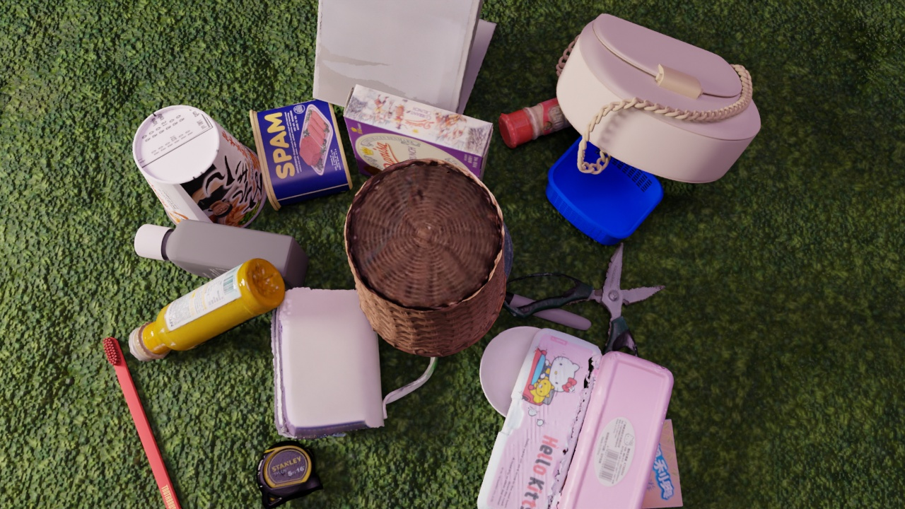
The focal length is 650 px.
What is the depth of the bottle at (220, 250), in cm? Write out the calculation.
Edges: (135, 237), (307, 266)
True size ~ 18.9 cm
Size in the image = sqrt((307 - 135)**2 + (266 - 237)**2) = 174 px
Depth = focal length * true size / size in the image = 650 * 18.9 / 174 = 70.6 cm
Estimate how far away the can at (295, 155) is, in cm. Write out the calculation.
Edges: (290, 105), (313, 198)
True size ~ 11.1 cm
Size in the image = sqrt((313 - 290)**2 + (198 - 105)**2) = 96 px
Depth = focal length * true size / size in the image = 650 * 11.1 / 96 = 75.2 cm
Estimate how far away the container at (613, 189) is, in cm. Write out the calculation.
Edges: (560, 157), (640, 224)
True size ~ 11.9 cm
Size in the image = sqrt((640 - 560)**2 + (224 - 157)**2) = 104 px
Depth = focal length * true size / size in the image = 650 * 11.9 / 104 = 74.4 cm
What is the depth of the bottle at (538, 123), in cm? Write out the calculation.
Edges: (501, 135), (561, 110)
True size ~ 7.8 cm
Size in the image = sqrt((561 - 501)**2 + (135 - 110)**2) = 65 px
Depth = focal length * true size / size in the image = 650 * 7.8 / 65 = 78.0 cm
